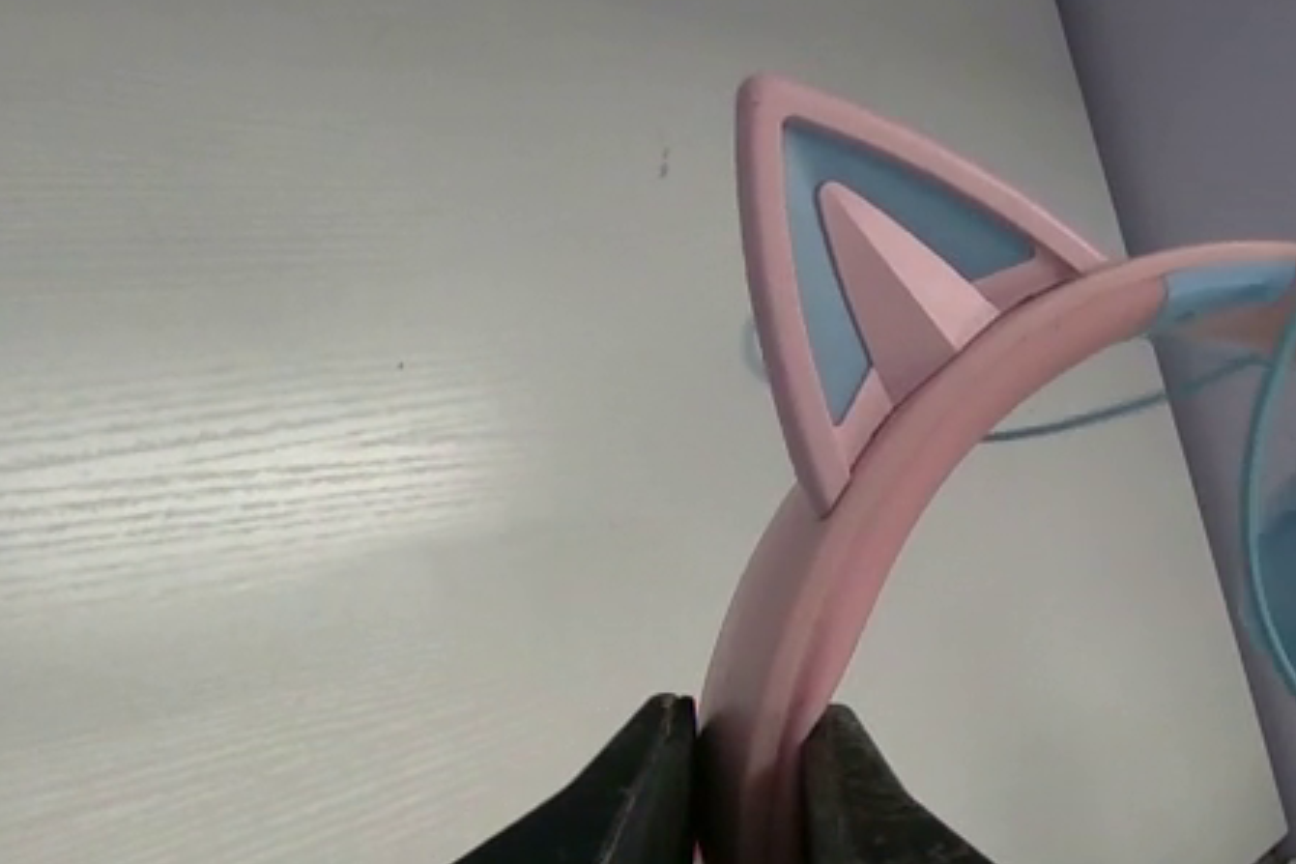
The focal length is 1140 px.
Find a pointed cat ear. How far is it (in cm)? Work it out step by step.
Pixel: (891, 247)
Edge pixels: (737, 137), (943, 365)
Size in pixels = √((943 - 737)² + (365 - 137)²) = 307 px
Physical size ≈ 3.7 cm
Depth = focal length · physical size / size in pixels = 1140 · 3.7 / 307 = 13.7 cm
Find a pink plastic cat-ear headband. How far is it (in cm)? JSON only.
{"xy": [923, 297], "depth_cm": 14.2}
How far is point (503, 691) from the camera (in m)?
0.445
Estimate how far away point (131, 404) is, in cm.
37.2
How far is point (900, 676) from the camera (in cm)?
60.7
